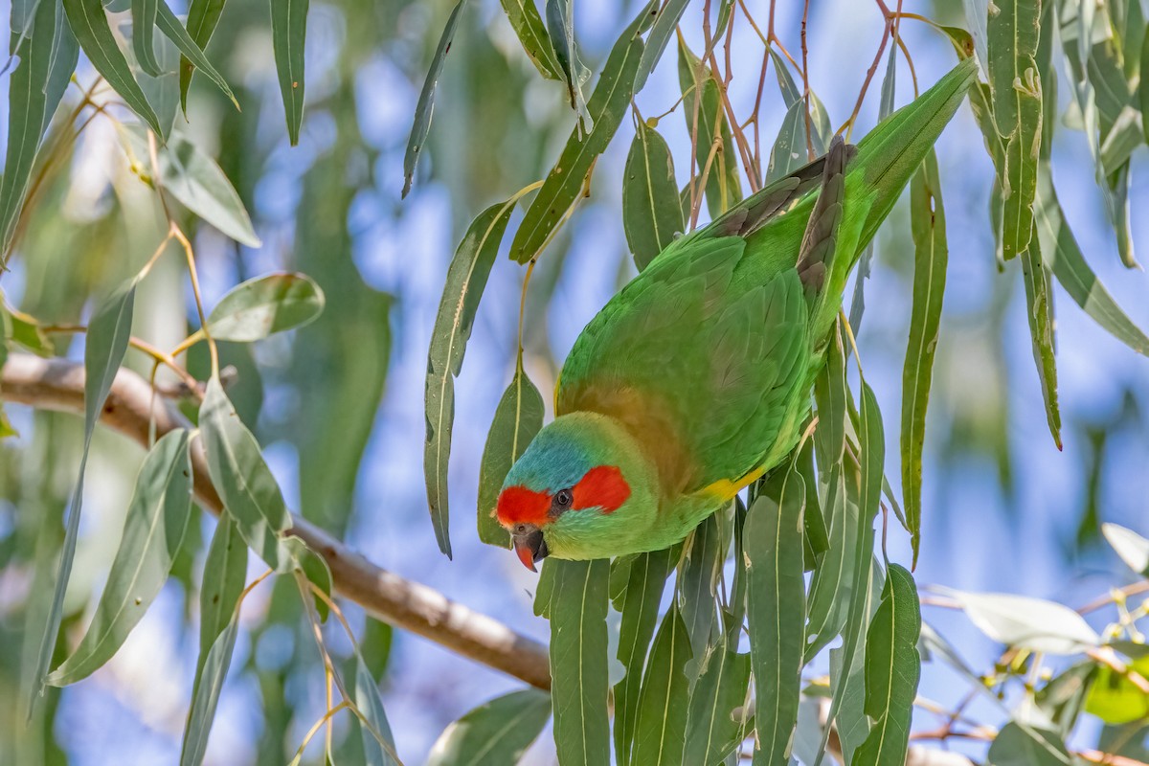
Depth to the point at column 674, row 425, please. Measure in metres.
The depth is 0.532 metres.
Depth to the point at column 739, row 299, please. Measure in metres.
The depth is 0.524 metres.
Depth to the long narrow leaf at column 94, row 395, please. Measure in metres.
The depth is 0.547 metres.
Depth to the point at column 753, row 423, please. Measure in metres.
The depth is 0.518 metres.
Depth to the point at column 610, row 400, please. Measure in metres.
The depth is 0.542 metres.
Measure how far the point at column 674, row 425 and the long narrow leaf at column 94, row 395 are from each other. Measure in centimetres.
Looks like 17.8 centimetres.
